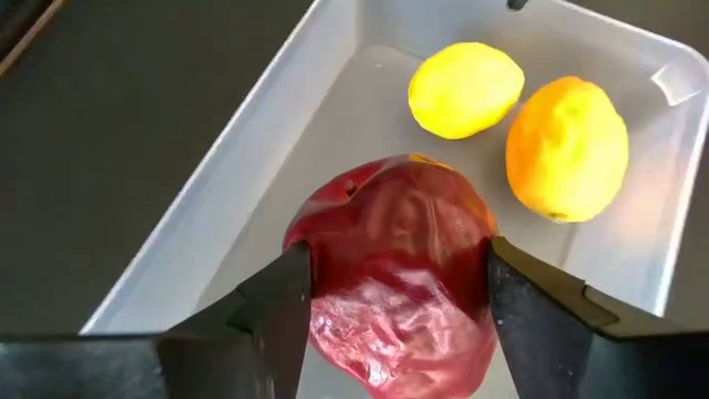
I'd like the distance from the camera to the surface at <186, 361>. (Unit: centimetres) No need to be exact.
4 centimeters
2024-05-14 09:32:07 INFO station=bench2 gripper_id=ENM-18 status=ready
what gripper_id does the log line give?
The gripper_id is ENM-18.
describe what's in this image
A black two-fingered gripper holds a shiny, wrinkled dark red round object over a pale plastic bin with a yellow and an orange-yellow fruit-like item in it.
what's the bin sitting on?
a dark surface
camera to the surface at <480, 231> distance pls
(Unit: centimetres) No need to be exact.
10 centimeters
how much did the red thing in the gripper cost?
Can't tell its price from the photo.
